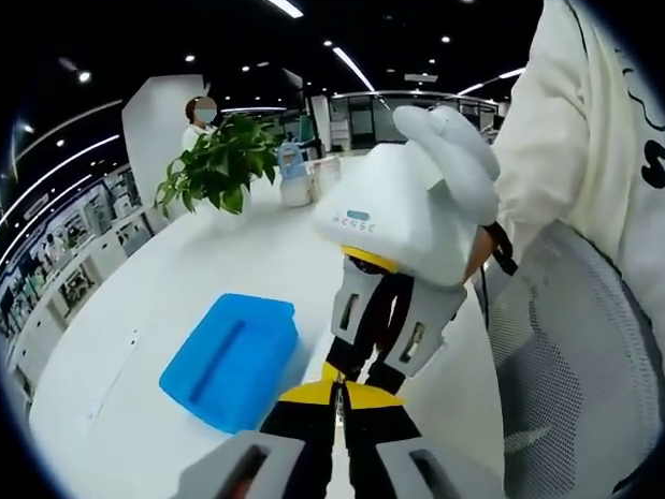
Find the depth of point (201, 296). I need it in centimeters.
38.3 cm
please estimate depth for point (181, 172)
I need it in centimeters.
48.8 cm
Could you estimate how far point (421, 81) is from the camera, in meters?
3.776 m
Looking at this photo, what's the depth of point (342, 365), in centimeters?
14.5 cm
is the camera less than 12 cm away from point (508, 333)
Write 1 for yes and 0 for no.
0
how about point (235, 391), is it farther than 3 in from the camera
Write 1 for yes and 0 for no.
1
